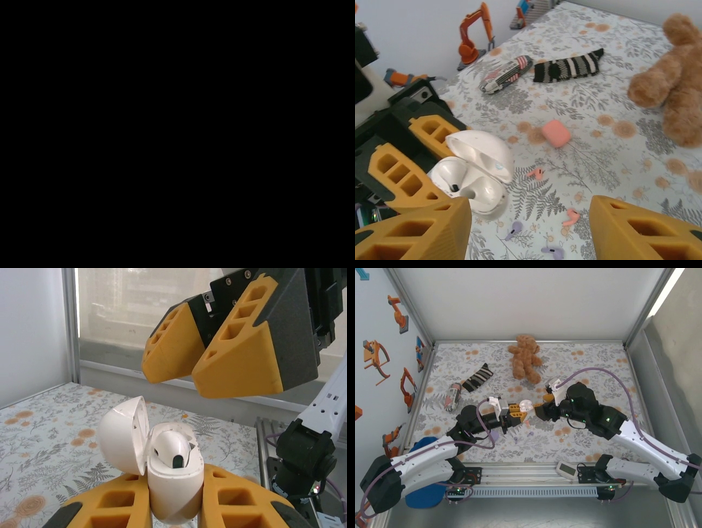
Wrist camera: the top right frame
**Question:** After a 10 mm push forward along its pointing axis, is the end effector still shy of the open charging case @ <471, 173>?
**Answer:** yes

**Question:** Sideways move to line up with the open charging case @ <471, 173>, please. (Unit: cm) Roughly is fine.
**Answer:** left by 3 cm

